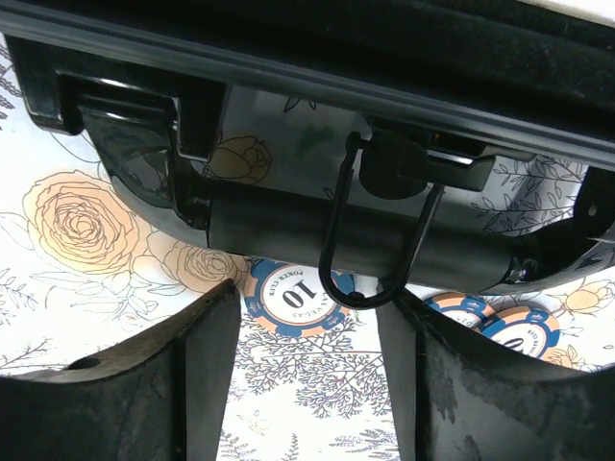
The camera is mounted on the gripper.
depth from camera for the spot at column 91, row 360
78 millimetres
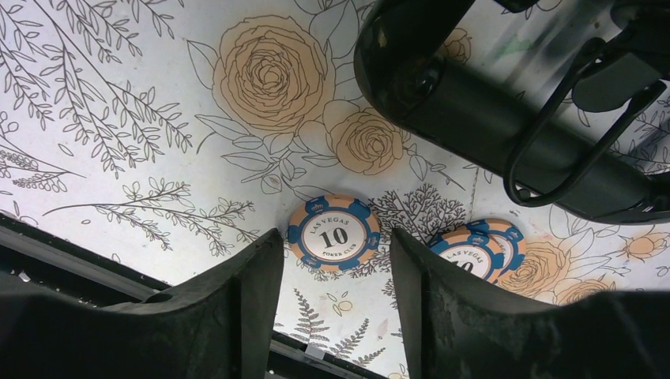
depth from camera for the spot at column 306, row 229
144 millimetres
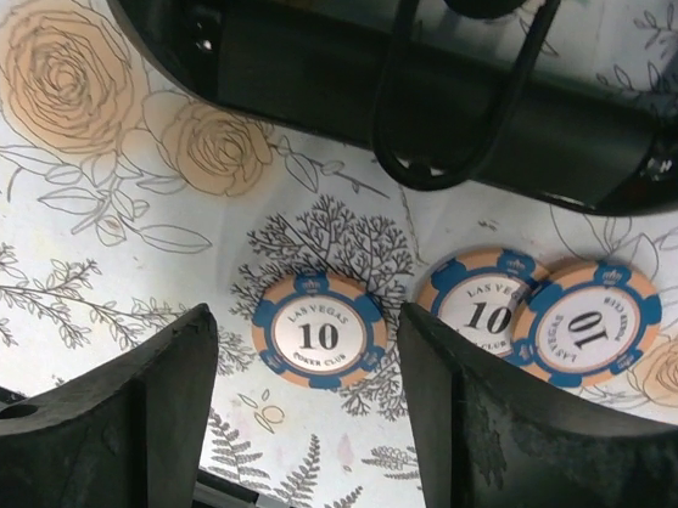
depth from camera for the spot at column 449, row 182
105 millimetres
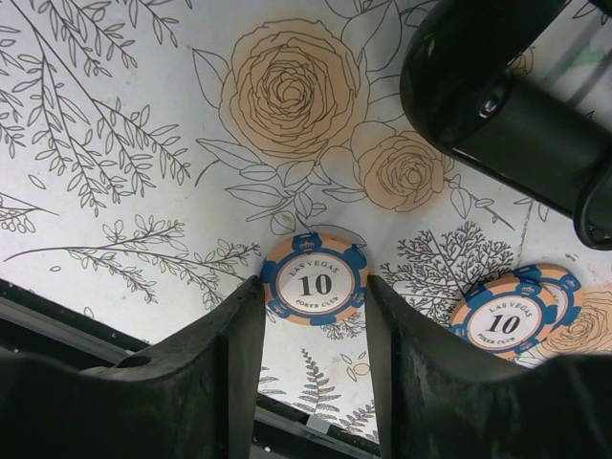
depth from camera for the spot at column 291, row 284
148 millimetres
